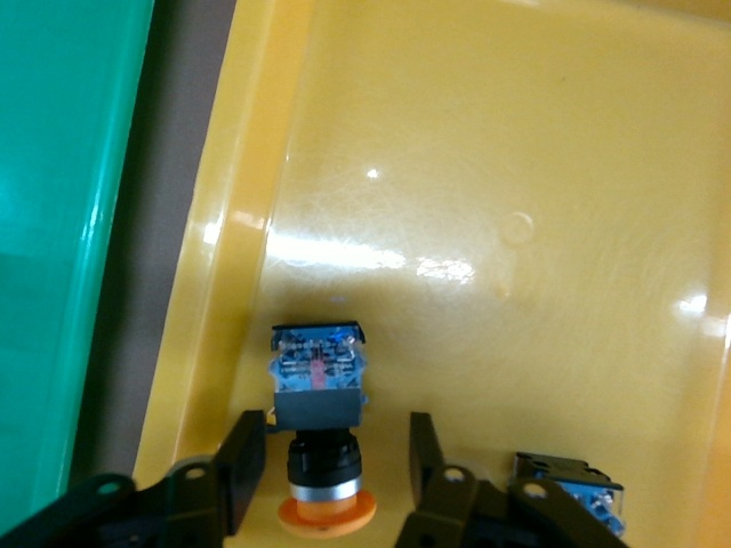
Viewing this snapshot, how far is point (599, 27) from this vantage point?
20.0cm

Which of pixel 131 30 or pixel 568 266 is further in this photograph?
pixel 568 266

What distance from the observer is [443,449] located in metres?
0.196

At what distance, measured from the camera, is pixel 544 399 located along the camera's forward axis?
7.77 inches

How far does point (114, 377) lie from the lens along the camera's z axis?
0.191 meters

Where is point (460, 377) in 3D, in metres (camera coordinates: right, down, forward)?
(0.041, 0.045, 0.196)

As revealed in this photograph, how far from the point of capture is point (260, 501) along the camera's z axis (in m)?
0.194

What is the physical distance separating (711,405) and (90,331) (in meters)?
0.268

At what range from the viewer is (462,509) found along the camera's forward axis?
10.0cm

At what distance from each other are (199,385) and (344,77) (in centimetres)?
14.4

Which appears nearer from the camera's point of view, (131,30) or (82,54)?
(131,30)

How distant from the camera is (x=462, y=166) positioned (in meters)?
0.197

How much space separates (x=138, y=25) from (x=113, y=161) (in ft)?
0.176

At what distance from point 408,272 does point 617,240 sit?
97mm

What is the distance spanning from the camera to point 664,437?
19.9cm

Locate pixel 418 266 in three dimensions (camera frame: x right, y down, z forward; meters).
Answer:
(0.022, -0.004, 0.196)

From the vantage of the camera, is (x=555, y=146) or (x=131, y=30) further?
(x=555, y=146)

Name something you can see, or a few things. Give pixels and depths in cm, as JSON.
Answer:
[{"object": "yellow-orange button", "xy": [321, 394], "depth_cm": 16.7}, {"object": "tray floor", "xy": [514, 171], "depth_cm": 19.8}]
